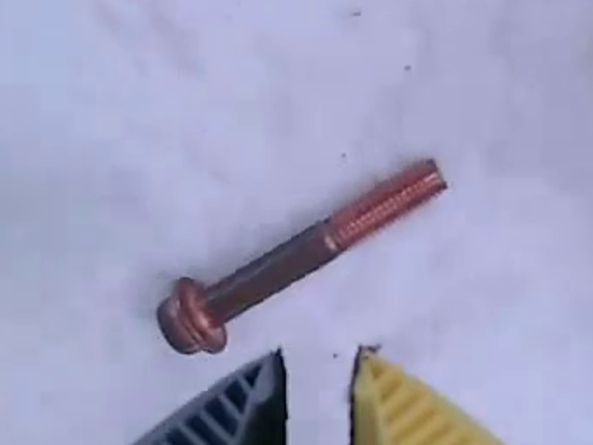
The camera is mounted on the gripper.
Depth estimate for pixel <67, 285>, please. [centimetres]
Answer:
22.9
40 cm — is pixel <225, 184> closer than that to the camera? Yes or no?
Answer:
Yes.
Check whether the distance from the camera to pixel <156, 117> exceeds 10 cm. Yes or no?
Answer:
Yes.
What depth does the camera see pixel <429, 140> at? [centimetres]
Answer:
20.5
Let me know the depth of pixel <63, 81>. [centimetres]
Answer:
20.5
